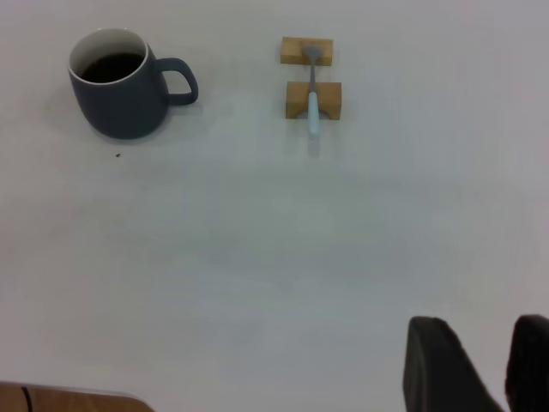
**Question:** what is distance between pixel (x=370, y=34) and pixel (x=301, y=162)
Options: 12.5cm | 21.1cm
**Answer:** 21.1cm

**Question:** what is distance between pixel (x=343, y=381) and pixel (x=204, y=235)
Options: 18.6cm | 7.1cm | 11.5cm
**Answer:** 18.6cm

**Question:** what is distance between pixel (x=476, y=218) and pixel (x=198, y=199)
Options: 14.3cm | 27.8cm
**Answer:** 27.8cm

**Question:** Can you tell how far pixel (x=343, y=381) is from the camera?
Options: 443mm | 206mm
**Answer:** 443mm

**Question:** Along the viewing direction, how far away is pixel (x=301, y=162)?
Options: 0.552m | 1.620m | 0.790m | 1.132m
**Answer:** 0.552m

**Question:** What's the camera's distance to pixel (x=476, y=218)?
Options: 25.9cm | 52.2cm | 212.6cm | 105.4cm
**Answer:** 52.2cm

